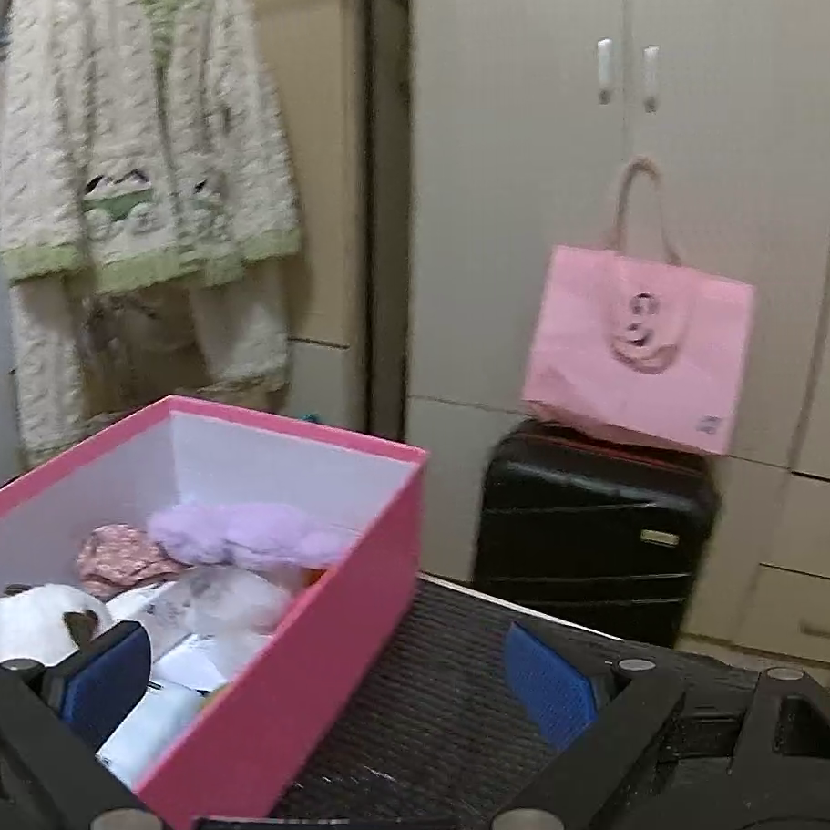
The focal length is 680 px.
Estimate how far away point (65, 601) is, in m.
0.31
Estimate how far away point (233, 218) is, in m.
1.18
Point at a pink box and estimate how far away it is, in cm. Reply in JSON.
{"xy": [336, 577], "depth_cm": 31.4}
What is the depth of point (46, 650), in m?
0.30
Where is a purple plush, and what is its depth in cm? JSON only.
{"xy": [245, 531], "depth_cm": 38.1}
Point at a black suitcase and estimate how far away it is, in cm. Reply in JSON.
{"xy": [591, 531], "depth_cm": 91.6}
